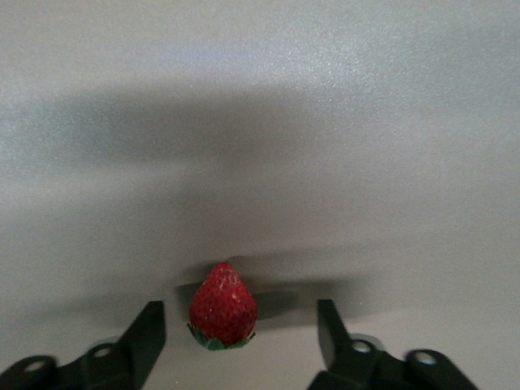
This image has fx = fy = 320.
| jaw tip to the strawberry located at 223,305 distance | 3cm. |
